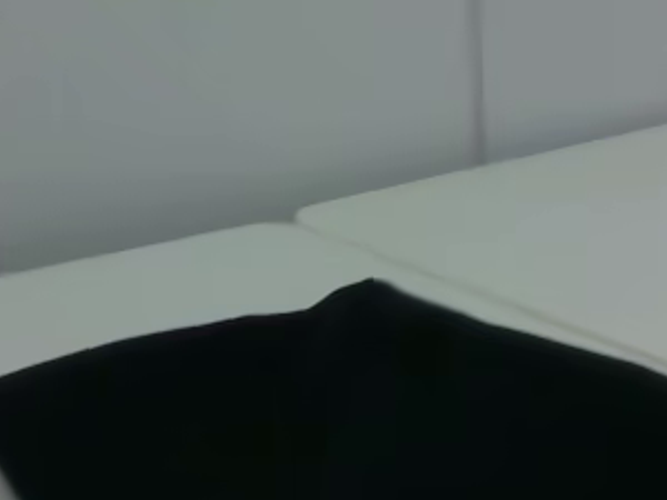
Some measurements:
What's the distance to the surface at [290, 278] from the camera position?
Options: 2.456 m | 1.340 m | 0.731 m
0.731 m
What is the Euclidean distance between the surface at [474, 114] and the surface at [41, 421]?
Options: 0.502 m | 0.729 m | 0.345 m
0.502 m
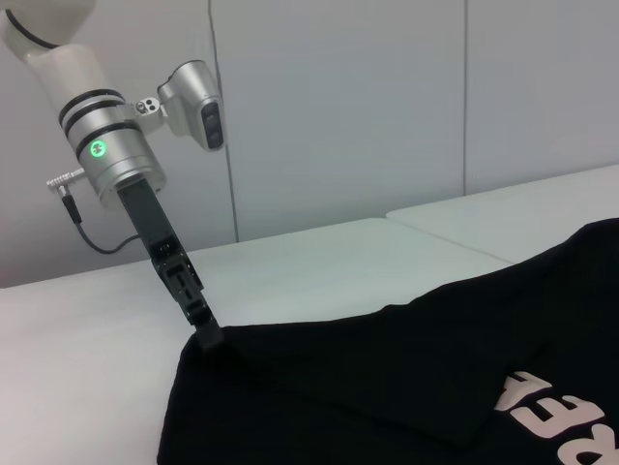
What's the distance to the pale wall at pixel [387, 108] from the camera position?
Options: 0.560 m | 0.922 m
0.922 m
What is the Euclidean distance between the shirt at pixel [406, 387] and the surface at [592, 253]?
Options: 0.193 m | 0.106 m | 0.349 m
0.349 m
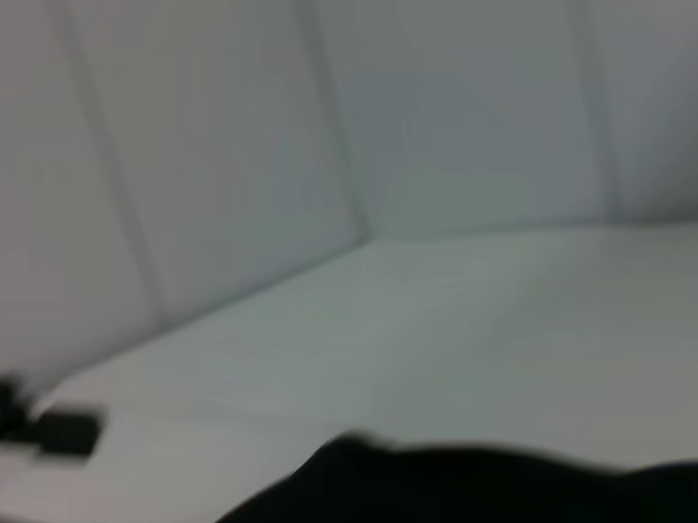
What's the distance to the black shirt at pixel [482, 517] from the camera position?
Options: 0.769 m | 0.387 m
0.387 m
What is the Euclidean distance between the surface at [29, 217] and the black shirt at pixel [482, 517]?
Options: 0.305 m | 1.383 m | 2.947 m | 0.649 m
0.649 m
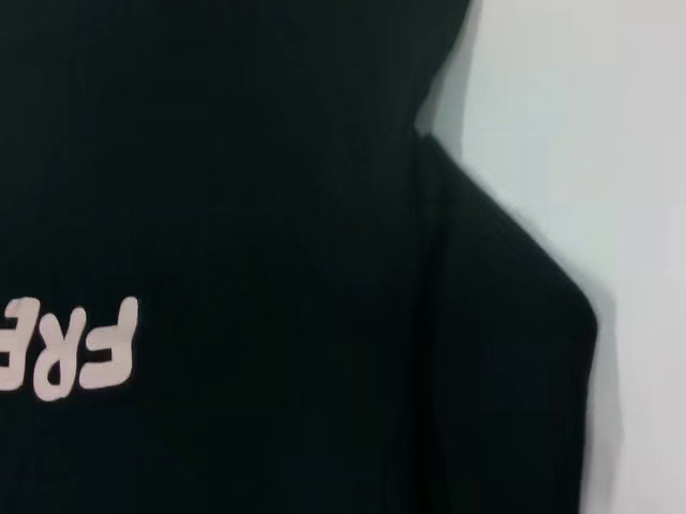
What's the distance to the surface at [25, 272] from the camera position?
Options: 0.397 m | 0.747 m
0.397 m
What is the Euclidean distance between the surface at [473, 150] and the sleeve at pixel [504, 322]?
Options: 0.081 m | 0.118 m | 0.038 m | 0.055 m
0.081 m
